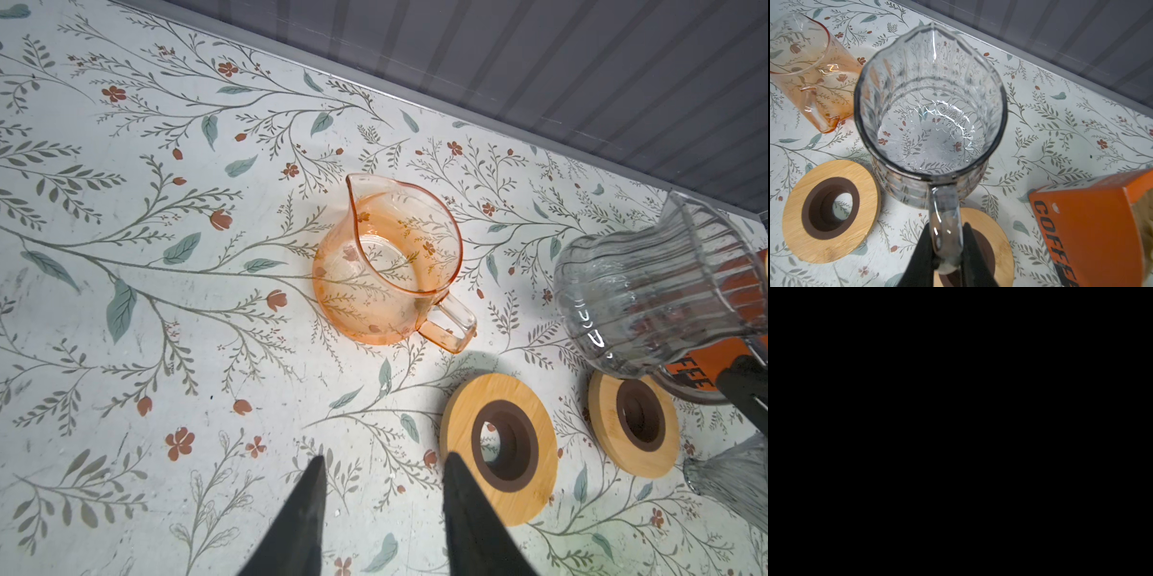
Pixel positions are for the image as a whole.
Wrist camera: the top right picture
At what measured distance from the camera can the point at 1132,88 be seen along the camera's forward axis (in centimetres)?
30.8

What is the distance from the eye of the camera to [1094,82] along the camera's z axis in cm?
32.5

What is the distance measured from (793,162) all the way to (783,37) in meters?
0.14

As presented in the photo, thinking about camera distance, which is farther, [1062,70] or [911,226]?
[1062,70]

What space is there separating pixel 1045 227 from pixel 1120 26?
283mm

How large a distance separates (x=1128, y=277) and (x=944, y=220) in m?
0.15

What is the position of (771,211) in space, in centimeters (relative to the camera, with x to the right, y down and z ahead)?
(-23.4, 7.9, 18.1)

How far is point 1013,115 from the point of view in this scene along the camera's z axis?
0.26m

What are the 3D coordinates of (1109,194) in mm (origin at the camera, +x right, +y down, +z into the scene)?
(108, 35, 129)

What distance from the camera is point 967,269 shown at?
0.218 feet

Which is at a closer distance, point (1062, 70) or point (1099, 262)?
point (1099, 262)

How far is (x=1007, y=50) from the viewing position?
31.0cm

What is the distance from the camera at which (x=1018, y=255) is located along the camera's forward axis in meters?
0.20

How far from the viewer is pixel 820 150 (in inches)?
8.21

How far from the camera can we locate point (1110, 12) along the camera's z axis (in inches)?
9.36

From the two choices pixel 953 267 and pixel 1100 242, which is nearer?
pixel 953 267

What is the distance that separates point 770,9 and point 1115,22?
22.91 inches
